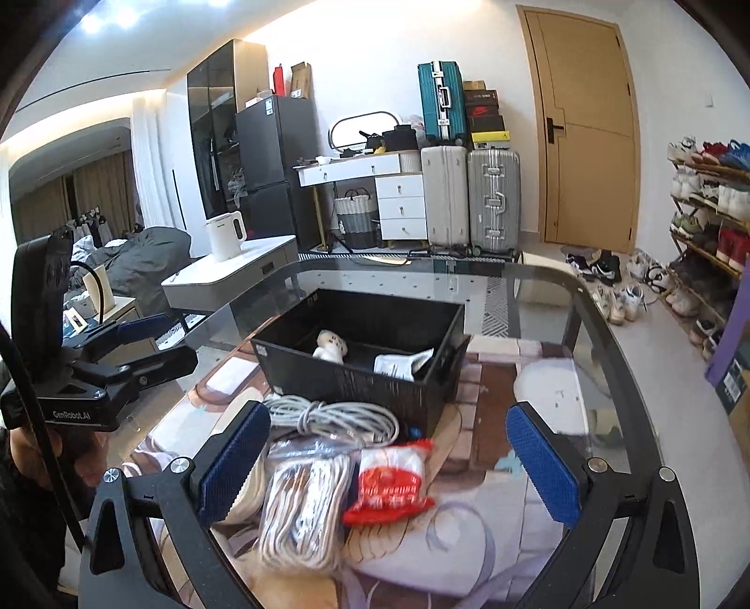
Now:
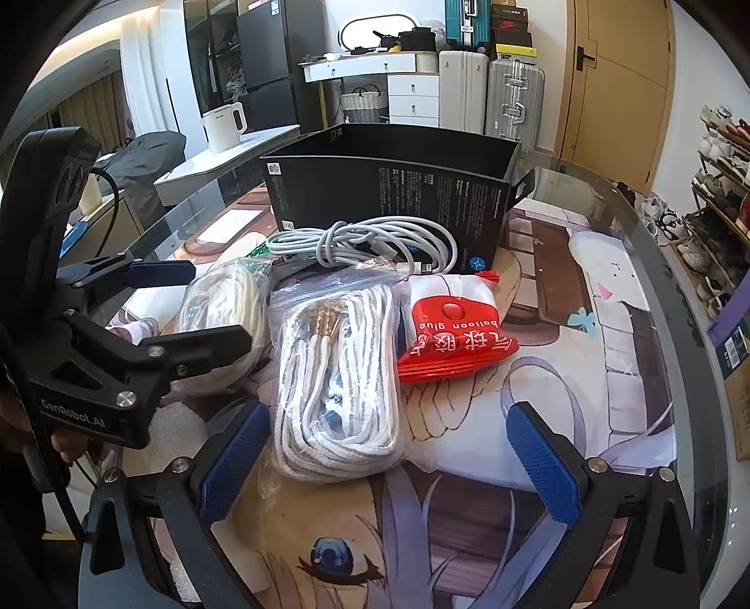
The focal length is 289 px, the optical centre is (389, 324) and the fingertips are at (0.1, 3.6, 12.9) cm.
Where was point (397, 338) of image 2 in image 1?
[348, 494]
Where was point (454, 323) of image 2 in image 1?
[386, 488]
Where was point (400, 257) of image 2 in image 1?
[358, 432]
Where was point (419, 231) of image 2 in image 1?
[370, 416]
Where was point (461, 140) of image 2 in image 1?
[411, 308]
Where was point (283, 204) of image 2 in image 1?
[272, 376]
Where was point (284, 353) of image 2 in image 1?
[271, 500]
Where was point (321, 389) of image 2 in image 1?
[291, 524]
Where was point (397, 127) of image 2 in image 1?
[360, 296]
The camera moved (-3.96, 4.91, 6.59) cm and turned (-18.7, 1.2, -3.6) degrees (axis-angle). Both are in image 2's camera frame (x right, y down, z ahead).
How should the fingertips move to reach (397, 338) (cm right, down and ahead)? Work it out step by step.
Same point in image 1: (348, 494)
Lens distortion: too large to triangulate
Depth by eye ≈ 13.3 cm
Right of the camera = (x - centre x) × depth / focal length = (397 - 389) × 13.3 / 289 = 0.4 cm
Down from the camera = (y - centre y) × depth / focal length = (338 - 324) × 13.3 / 289 = 0.6 cm
Offset = (right, down, depth) - fingertips = (0.4, 0.6, 13.3) - (0.1, 3.6, 12.9) = (0.3, -3.0, 0.4) cm
Between the fingers? no
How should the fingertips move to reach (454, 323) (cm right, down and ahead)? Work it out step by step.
Same point in image 1: (386, 488)
Lens distortion: noticeable, but triangulation still works here
Without the rotation = (386, 488) rotated by (18.7, -1.2, 3.6) degrees = (374, 379)
Shift in x = 374 - 454 = -80 px
Pixels from centre = 374 - 389 = -15 px
Depth = (focal length × move right - pixels from centre × move ahead) / shift = (289 × (-3.96) - (-15) × 6.59) / (-80) = (-1144.44 - (-98.85)) / (-80) = -1045.59 / (-80) = 13.1 cm
Right of the camera = (x - centre x) × depth / focal length = (454 - 389) × 13.1 / 289 = 2.9 cm
Down from the camera = (y - centre y) × depth / focal length = (323 - 324) × 13.1 / 289 = 0.0 cm
Offset = (right, down, depth) - fingertips = (2.9, 0.0, 13.1) - (0.1, 3.6, 12.9) = (2.8, -3.6, 0.2) cm
Between the fingers? no
